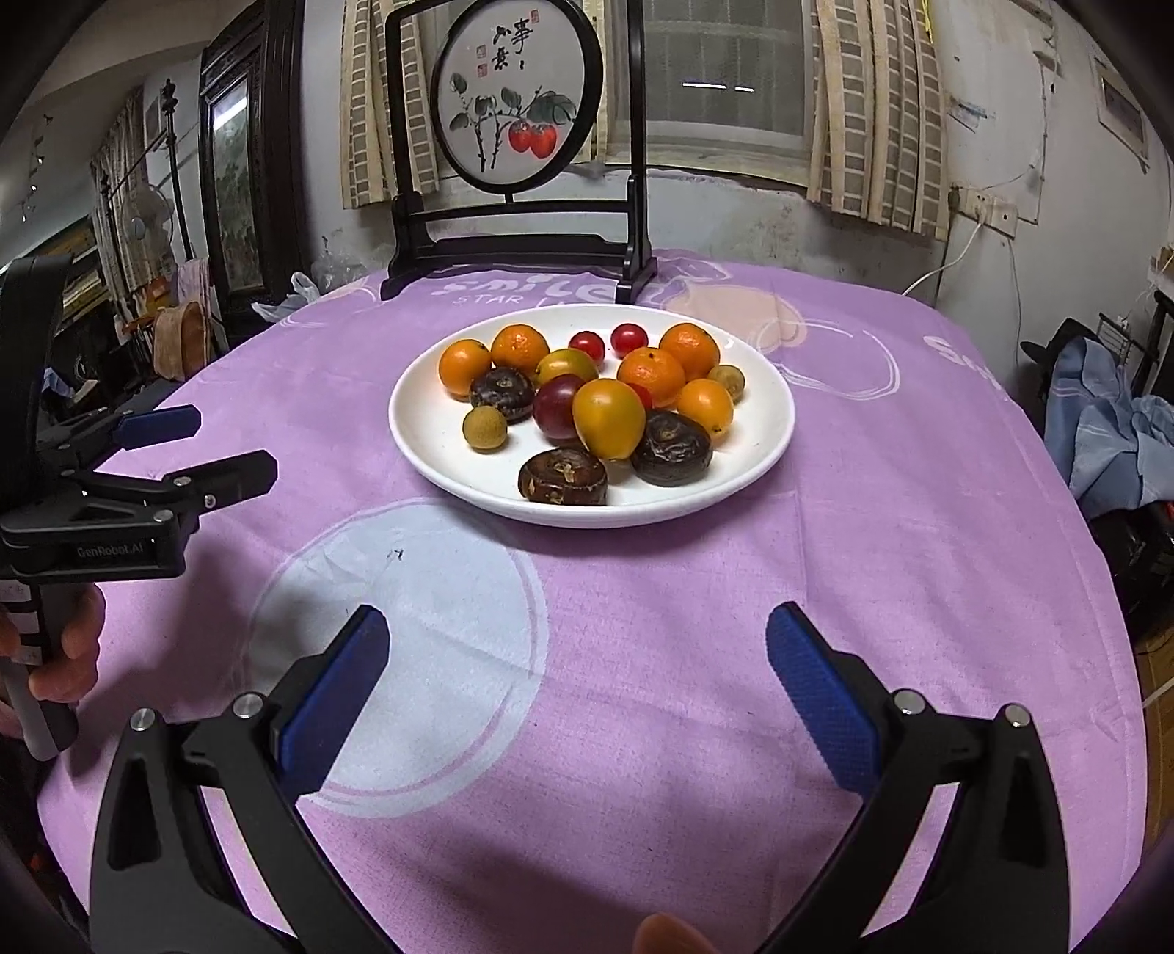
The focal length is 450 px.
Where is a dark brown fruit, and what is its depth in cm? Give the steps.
Pixel: (564, 475)
Endpoints: (519, 476), (606, 476)
Apparent size = 606 - 519 = 87 px
Actual size ≈ 4.0 cm
Distance from the camera = focal length · actual size / apparent size = 450 · 4.0 / 87 = 20.7 cm
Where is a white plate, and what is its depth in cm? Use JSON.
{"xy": [425, 419], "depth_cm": 27.3}
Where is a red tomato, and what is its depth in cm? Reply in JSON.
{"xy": [629, 336], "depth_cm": 33.1}
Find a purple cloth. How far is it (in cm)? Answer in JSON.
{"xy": [580, 750], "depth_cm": 13.8}
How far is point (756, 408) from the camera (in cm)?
27.3
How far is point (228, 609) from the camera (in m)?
0.178
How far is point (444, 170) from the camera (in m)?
1.025
